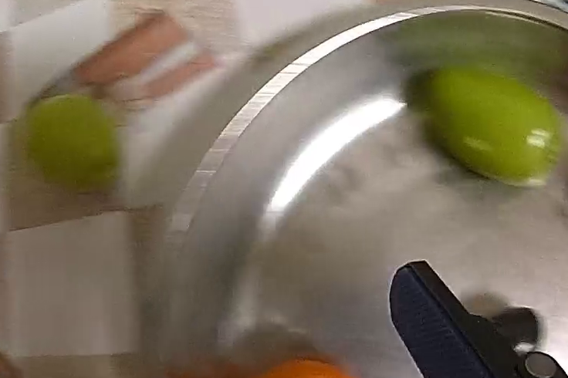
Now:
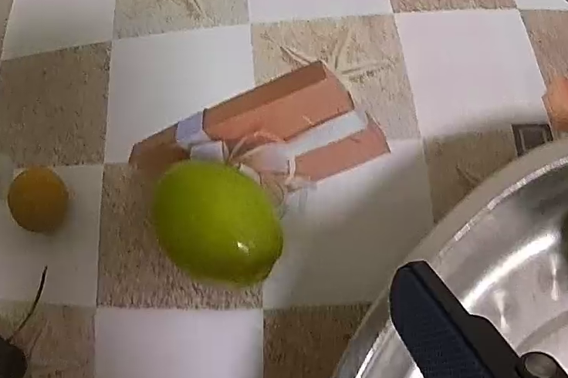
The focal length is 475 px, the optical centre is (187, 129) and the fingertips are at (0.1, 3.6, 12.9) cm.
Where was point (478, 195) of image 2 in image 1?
[269, 75]
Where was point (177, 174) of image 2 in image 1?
[41, 112]
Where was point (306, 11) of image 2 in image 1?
out of view
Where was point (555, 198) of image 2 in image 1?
[376, 75]
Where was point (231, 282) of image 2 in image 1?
[99, 192]
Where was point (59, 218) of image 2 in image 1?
out of view
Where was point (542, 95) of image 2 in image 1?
out of view
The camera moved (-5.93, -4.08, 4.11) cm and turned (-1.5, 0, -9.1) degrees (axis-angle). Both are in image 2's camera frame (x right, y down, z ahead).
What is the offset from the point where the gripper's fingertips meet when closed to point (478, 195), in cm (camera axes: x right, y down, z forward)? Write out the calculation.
Same point in image 1: (269, 75)
Lens distortion: too large to triangulate
Estimated depth ≈ 13.0 cm
Right of the camera ≈ 9.3 cm
Down from the camera ≈ 2.1 cm
From the fingertips = (right, down, depth) − fingertips = (9.3, 2.1, 13.0) − (0.1, 3.6, 12.9) = (9.2, -1.5, 0.1) cm
Between the fingers? no
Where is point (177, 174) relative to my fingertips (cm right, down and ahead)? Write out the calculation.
Same point in image 1: (41, 112)
Lens distortion: small
With the camera's turn undone = (41, 112) rotated by (1.5, 0, 9.1) degrees = (46, 77)
Disparity in x = 46 − 177 = -131 px
Pixels from centre = 46 − 187 = -141 px
Depth = (focal length × move right − pixels from centre × move ahead) ÷ disparity = (475 × (-5.93) − (-141) × 4.11) ÷ (-131) = (-2816.75 − (-579.51)) ÷ (-131) = -2237.24 ÷ (-131) = 17.1 cm
Right of the camera = (x − centre x) × depth ÷ focal length = (177 − 187) × 17.1 ÷ 475 = -0.4 cm
Down from the camera = (y − centre y) × depth ÷ focal length = (174 − 129) × 17.1 ÷ 475 = 1.6 cm
From the fingertips = (right, down, depth) − fingertips = (-0.4, 1.6, 17.1) − (0.1, 3.6, 12.9) = (-0.5, -2.0, 4.2) cm
Between the fingers? no
